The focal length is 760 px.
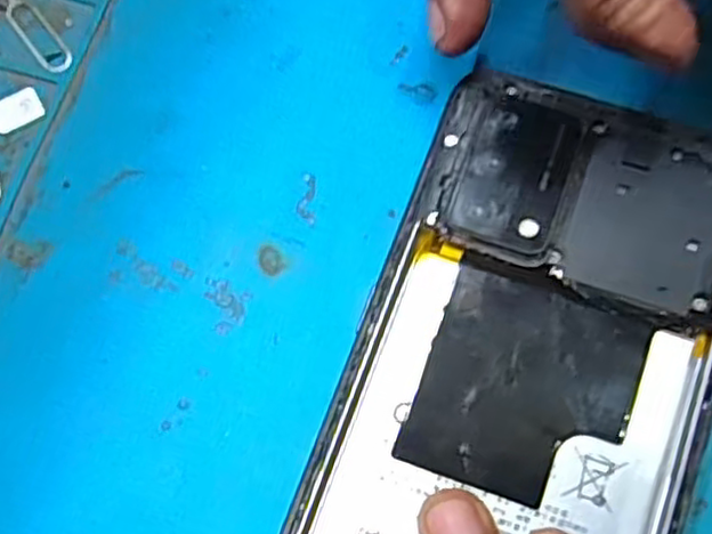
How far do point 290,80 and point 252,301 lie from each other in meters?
0.058

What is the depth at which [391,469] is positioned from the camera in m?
0.145

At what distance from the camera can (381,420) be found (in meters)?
0.149

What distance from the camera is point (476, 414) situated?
15.0cm

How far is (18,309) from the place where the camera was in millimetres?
166

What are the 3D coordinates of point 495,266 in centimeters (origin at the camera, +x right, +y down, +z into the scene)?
(2.9, 0.1, 16.4)

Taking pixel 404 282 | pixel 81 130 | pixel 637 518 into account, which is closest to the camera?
pixel 637 518

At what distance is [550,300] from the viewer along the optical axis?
0.526ft

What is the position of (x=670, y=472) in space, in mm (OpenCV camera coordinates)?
(61, 41, 146)

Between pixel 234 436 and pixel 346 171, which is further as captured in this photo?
pixel 346 171

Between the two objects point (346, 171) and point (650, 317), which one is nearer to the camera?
point (650, 317)

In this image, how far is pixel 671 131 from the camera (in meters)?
0.179

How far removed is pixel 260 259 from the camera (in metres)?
0.172

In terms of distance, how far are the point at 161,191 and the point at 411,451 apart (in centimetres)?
8.3

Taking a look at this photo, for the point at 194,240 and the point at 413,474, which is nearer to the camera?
the point at 413,474

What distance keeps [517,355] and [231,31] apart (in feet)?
0.350

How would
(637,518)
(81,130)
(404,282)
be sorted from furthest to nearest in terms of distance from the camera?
1. (81,130)
2. (404,282)
3. (637,518)

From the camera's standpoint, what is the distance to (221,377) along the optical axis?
6.32 inches

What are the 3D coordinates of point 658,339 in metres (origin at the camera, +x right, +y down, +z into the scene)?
(0.062, 0.016, 0.158)

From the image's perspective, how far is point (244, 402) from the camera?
0.158 m

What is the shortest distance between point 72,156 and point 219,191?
0.116 feet

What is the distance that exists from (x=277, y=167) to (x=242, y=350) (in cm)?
4.5
